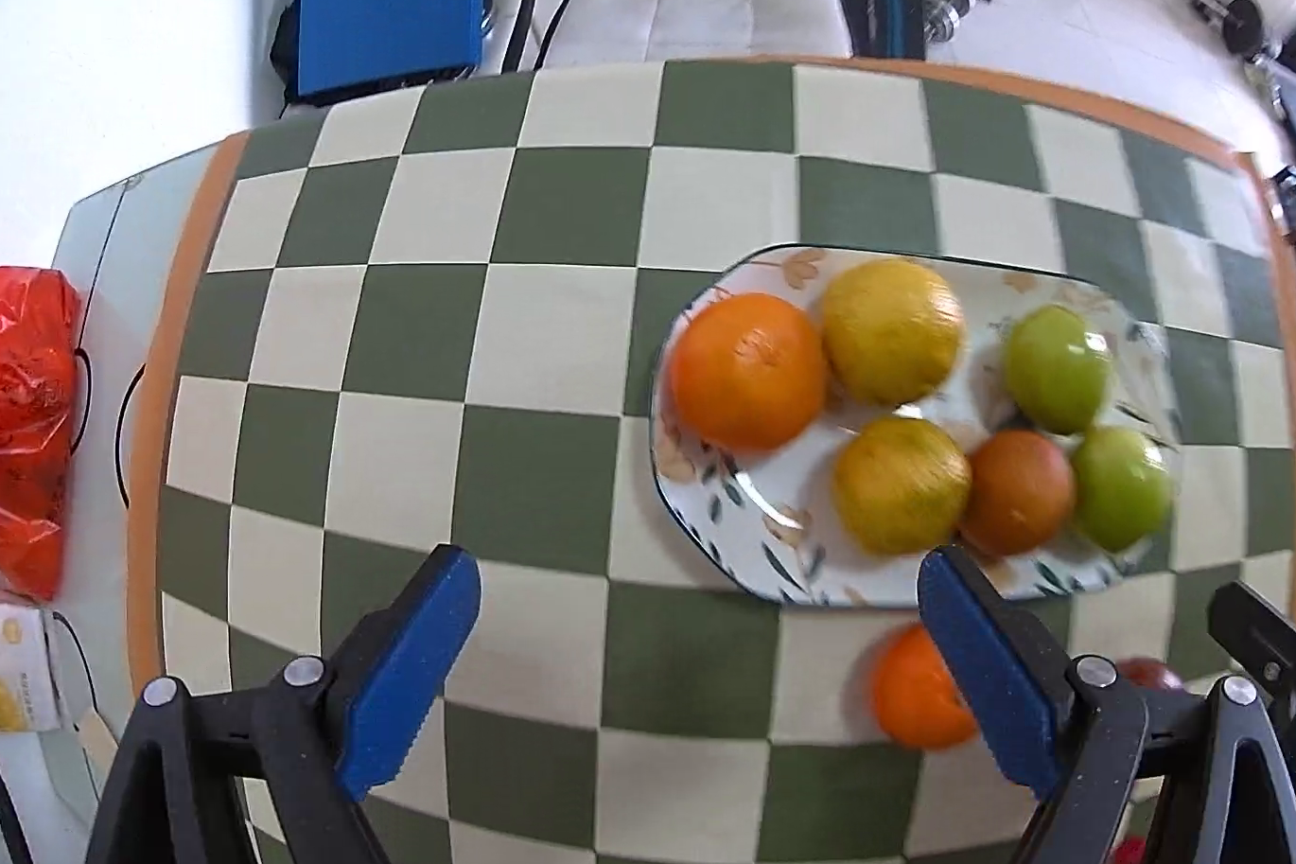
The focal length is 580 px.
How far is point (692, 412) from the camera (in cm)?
21.9
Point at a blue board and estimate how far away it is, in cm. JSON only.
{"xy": [415, 8], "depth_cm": 59.8}
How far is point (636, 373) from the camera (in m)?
0.273
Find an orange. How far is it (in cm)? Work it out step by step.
Location: (746, 362)
Edges: (669, 371), (827, 371)
Apparent size = 827 - 669 = 158 px
Physical size ≈ 6.1 cm
Depth = focal length · physical size / apparent size = 580 · 6.1 / 158 = 22.4 cm
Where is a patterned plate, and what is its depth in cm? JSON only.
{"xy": [762, 517], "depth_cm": 24.7}
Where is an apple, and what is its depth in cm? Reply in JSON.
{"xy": [1057, 362], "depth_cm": 21.7}
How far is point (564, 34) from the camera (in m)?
0.688
